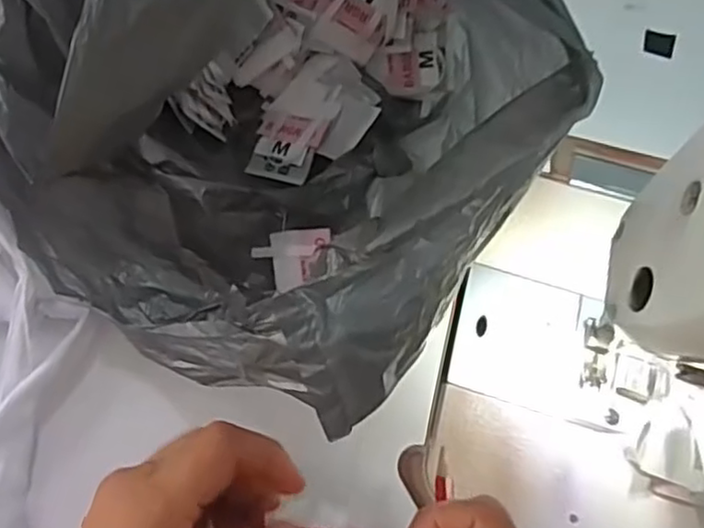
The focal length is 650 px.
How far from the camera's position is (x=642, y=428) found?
0.32m

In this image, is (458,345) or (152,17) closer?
(152,17)

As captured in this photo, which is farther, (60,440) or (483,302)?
(483,302)

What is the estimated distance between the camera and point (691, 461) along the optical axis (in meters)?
0.32

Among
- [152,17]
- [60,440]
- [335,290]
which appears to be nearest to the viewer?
[152,17]

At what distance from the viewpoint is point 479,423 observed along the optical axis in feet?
1.04

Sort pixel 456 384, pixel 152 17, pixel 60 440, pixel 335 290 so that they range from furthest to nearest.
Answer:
1. pixel 456 384
2. pixel 60 440
3. pixel 335 290
4. pixel 152 17

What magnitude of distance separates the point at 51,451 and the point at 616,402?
0.26 m

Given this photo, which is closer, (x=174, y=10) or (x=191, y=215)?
(x=174, y=10)

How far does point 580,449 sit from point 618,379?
0.04m

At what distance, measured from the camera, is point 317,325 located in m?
0.20

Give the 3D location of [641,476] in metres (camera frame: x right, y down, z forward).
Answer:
(0.123, 0.092, 0.320)

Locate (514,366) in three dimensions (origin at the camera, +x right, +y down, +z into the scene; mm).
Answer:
(74, 48, 332)

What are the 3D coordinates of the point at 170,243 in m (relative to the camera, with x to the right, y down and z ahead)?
(-0.092, -0.010, 0.314)

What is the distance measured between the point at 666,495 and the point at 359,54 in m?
0.26

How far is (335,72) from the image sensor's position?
35.5 cm

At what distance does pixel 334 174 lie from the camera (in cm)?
30.8

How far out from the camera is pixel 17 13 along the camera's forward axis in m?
0.19

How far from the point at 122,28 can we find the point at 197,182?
0.12 metres

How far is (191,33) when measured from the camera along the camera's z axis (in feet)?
0.59

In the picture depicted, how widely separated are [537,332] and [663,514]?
0.09 m

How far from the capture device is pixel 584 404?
329 millimetres

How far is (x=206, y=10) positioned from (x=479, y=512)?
0.623 feet
